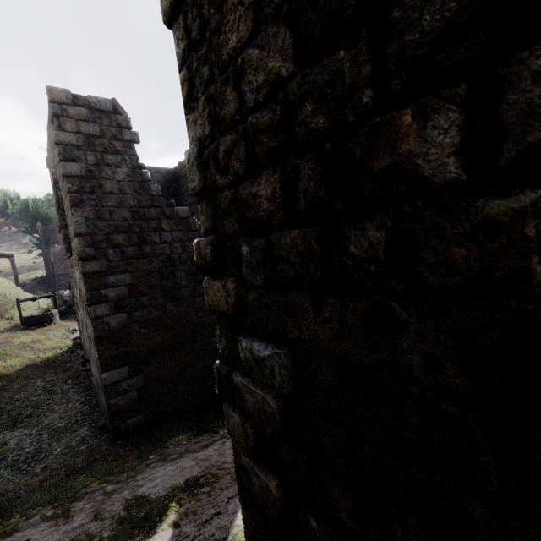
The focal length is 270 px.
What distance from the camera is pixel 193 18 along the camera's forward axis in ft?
7.39

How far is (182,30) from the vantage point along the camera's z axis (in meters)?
2.44

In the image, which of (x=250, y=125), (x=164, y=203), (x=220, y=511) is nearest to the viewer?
(x=250, y=125)

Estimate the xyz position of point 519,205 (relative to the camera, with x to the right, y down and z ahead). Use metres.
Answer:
(0.82, -0.21, 0.89)

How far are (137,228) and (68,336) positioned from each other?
13022 mm

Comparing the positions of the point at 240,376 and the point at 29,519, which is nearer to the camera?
the point at 240,376

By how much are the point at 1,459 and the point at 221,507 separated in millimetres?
6836

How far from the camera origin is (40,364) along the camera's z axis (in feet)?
45.0

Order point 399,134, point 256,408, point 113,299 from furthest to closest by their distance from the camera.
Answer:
point 113,299, point 256,408, point 399,134

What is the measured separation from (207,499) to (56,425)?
6967mm

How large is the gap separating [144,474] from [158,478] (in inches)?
16.4

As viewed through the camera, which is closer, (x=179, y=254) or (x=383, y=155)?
(x=383, y=155)

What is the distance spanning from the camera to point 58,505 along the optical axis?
19.3 ft

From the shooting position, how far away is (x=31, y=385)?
39.7 ft

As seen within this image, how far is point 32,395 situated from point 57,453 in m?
5.13

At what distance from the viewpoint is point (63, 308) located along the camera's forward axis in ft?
71.9

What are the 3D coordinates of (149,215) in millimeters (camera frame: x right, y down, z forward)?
(-4078, -1833, 9094)

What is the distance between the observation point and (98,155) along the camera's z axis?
8188 mm

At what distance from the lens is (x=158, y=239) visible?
9.27 meters

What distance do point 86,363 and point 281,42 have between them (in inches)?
566

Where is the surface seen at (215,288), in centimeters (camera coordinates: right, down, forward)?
(-52, 17, 258)

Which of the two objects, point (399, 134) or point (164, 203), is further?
point (164, 203)

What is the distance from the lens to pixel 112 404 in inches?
326
